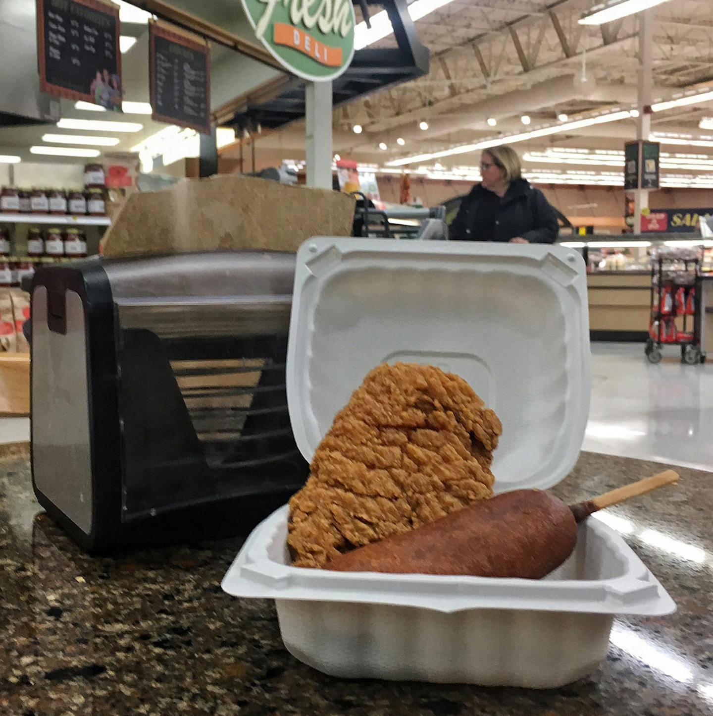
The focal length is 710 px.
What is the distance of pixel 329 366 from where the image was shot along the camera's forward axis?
0.81 m

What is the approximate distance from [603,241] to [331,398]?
818 centimetres

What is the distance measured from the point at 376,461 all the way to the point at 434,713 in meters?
0.22

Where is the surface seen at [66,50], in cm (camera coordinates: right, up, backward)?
(-126, 133, -308)

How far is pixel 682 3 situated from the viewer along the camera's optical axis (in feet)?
31.0

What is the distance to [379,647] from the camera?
47 centimetres

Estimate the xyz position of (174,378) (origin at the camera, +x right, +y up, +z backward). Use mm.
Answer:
(-190, -21, -743)

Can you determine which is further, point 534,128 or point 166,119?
point 534,128

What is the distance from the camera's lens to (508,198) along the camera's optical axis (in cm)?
348

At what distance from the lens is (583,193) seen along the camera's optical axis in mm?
22016

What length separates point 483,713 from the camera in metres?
0.45

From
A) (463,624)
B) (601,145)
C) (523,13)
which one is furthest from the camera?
(601,145)

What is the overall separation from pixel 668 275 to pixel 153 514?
21.8 feet

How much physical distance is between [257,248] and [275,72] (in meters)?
3.40

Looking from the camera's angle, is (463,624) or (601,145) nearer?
(463,624)

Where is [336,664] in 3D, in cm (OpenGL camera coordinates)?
(-1, -21, -48)

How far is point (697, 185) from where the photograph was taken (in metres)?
20.1

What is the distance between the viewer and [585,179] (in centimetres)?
2027

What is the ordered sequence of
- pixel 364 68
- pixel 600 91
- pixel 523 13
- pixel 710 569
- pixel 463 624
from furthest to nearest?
1. pixel 600 91
2. pixel 523 13
3. pixel 364 68
4. pixel 710 569
5. pixel 463 624

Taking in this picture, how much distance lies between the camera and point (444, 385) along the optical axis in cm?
66

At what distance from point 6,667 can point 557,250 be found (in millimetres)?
660

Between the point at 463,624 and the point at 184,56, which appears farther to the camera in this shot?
the point at 184,56

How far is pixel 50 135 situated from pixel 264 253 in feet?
20.4
